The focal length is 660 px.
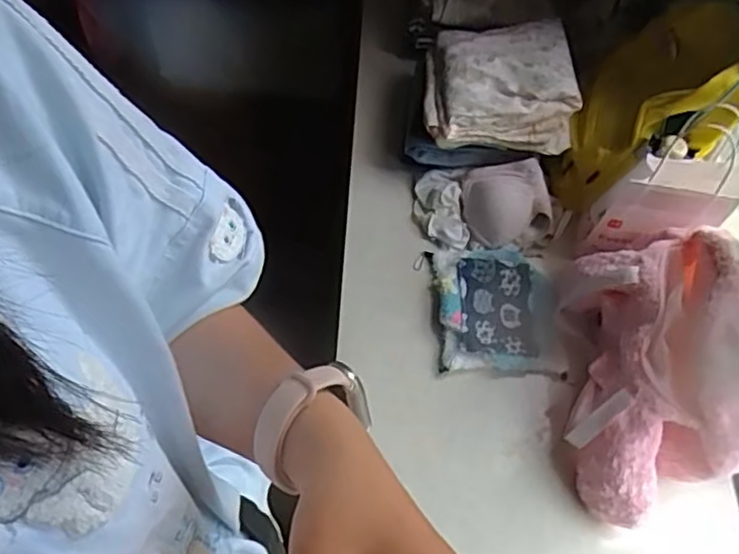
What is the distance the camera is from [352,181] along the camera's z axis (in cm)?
128.0

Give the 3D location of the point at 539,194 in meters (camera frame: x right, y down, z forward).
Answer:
(0.293, -0.142, 1.143)

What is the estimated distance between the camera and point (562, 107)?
1091 millimetres

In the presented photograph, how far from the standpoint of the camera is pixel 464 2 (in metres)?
1.333

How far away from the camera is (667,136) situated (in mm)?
1014

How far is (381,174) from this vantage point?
1.278 meters

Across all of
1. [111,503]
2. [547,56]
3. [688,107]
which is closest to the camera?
[111,503]

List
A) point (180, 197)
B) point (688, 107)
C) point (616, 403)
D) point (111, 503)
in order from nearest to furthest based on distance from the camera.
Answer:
point (111, 503)
point (180, 197)
point (616, 403)
point (688, 107)

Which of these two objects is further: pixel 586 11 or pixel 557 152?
pixel 586 11

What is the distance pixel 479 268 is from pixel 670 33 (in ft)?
1.679

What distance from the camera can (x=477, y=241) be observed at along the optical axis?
1146mm

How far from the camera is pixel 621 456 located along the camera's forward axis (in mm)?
885

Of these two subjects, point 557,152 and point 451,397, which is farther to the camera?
point 557,152

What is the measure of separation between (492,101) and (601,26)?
0.474 m

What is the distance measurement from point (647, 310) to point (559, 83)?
0.404 m

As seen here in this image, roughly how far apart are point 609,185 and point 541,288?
21.5cm

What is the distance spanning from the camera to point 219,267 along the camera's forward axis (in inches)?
14.38

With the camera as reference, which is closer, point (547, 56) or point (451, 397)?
point (451, 397)

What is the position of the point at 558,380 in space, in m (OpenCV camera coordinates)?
(0.297, 0.164, 1.049)

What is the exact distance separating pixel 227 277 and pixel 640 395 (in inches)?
26.70

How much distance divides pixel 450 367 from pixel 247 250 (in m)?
0.683

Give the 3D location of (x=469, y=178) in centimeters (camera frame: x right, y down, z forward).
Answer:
(17.8, -17.7, 118.3)

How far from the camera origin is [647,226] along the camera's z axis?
104.0 centimetres
